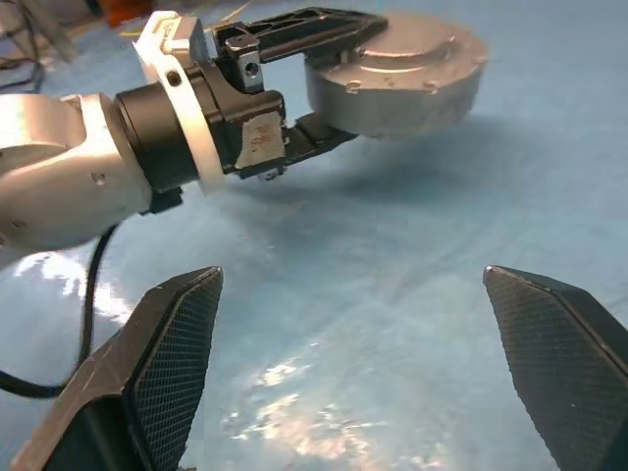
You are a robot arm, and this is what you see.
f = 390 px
camera depth of the lid at <412, 44>: 17.0 cm.
which farther the spot at <392, 203> or the housing at <392, 107>: The spot at <392, 203>.
distance camera to the spot at <266, 45>: 16.3 cm.
foreground pick, the spot at <412, 194> vs the spot at <217, 137>: The spot at <217, 137>.
